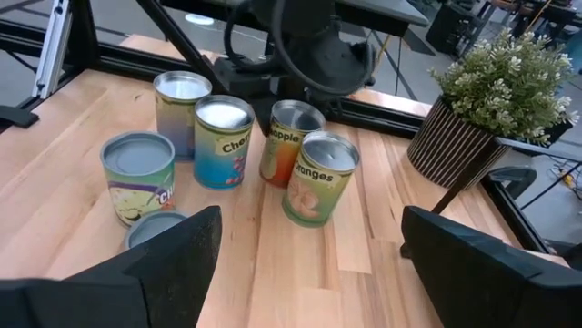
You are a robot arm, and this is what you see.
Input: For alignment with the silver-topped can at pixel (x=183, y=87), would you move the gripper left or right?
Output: Left.
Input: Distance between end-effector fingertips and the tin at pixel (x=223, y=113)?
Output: ~25.7 cm.
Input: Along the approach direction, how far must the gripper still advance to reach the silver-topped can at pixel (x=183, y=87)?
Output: ~27.1 cm.
